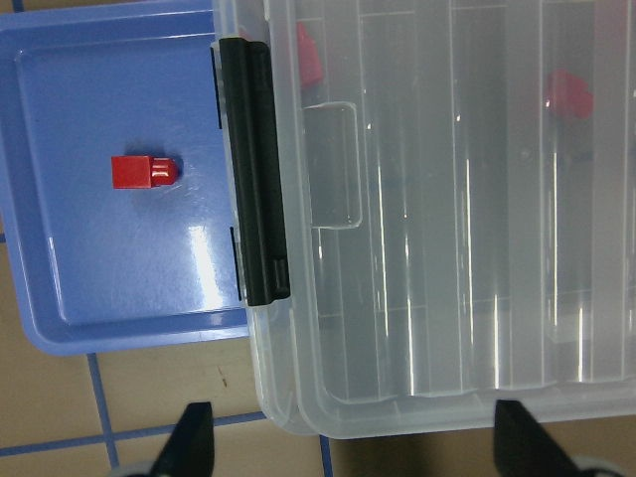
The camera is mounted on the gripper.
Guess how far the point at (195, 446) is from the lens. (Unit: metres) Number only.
0.123

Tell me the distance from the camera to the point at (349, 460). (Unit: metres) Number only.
0.531

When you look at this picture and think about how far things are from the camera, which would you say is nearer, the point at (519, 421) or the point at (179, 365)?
point at (519, 421)

